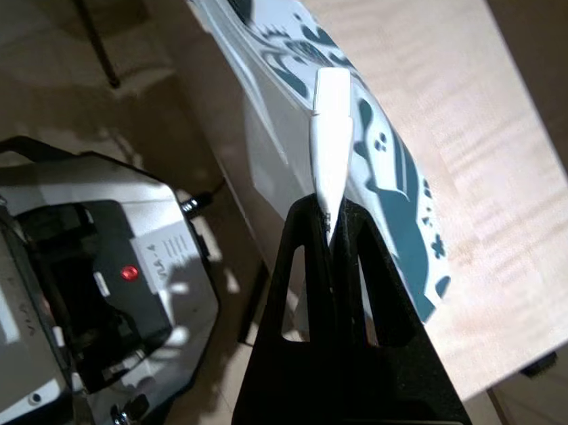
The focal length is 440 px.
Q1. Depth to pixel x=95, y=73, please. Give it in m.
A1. Pixel x=95, y=73 sits about 1.031 meters away.

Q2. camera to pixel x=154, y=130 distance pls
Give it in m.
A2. Close to 1.036 meters.

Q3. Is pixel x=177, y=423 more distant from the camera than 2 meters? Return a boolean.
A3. False

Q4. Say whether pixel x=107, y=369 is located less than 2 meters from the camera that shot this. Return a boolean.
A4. True

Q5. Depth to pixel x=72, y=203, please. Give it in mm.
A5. It's about 759 millimeters away.

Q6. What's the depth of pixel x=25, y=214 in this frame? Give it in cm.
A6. 75.0 centimeters.

